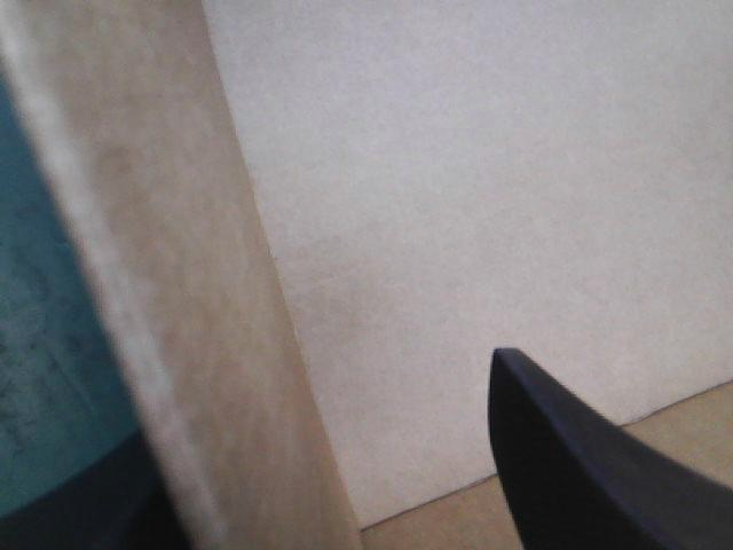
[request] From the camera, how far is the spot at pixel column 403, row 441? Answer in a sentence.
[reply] The photo places the spot at pixel column 403, row 441 at a depth of 18.1 centimetres.
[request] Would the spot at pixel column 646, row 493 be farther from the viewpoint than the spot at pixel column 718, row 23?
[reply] No
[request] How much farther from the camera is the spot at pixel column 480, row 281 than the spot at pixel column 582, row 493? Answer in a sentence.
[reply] The extra depth of the spot at pixel column 480, row 281 over the spot at pixel column 582, row 493 is 9.9 centimetres.
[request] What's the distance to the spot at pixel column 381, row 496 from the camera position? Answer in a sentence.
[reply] The camera depth at the spot at pixel column 381, row 496 is 18.3 centimetres.
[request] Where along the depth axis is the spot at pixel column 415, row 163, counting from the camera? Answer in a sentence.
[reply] From the lens, the spot at pixel column 415, row 163 is about 16.1 centimetres away.
